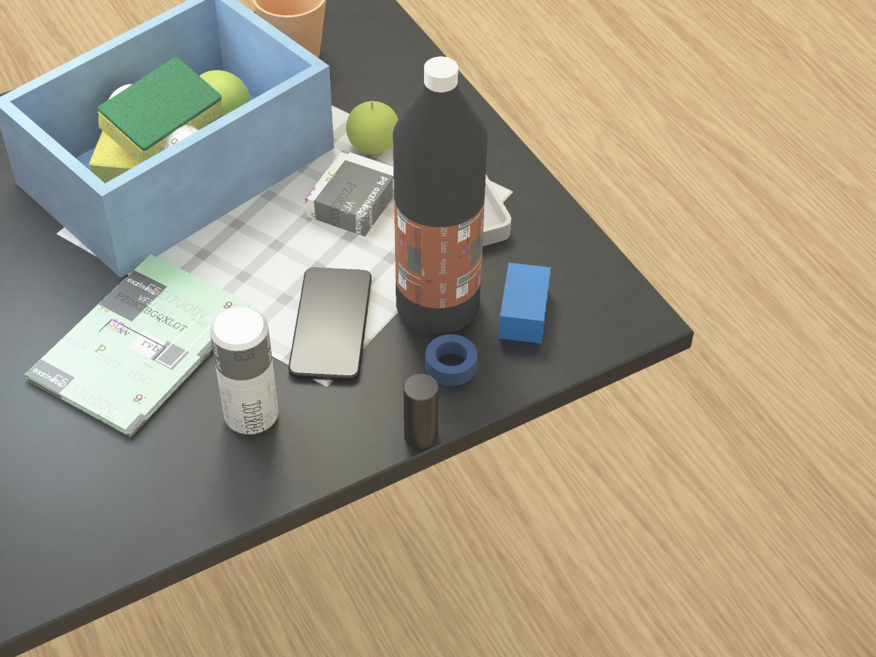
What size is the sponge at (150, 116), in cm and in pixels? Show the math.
True size ≈ 12.1 cm
Endpoints: (114, 140), (205, 81)
Apparent size = √((205 − 114)² + (140 − 81)²) = 108 px
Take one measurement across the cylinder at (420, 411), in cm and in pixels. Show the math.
True size ≈ 3.1 cm
Endpoints: (404, 411), (437, 411)
Apparent size = 437 − 404 = 33 px
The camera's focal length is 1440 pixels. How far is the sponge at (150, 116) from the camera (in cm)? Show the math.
Distance from the camera = focal length × true size ÷ apparent size = 1440 × 12.1 ÷ 108 = 161.3 cm
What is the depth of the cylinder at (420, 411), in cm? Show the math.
Distance from the camera = focal length × true size ÷ apparent size = 1440 × 3.1 ÷ 33 = 135.3 cm
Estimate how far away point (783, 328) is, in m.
2.528
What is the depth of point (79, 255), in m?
1.549
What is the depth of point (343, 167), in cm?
159.9
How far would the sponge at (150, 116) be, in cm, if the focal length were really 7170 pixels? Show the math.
Distance from the camera = focal length × true size ÷ apparent size = 7170 × 12.1 ÷ 108 = 803.3 cm
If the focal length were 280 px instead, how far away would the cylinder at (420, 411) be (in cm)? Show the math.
Distance from the camera = focal length × true size ÷ apparent size = 280 × 3.1 ÷ 33 = 26.3 cm
